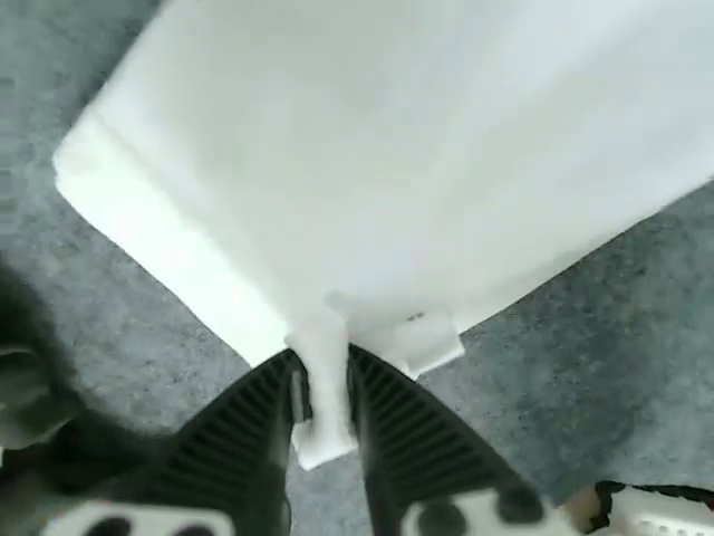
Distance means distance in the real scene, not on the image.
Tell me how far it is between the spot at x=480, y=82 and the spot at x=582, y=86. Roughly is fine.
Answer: My estimate is 3 cm.
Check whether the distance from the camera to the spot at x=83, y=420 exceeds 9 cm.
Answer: Yes.
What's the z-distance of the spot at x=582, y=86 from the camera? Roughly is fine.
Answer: The depth is 16 cm.
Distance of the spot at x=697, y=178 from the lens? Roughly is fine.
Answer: 17 cm.
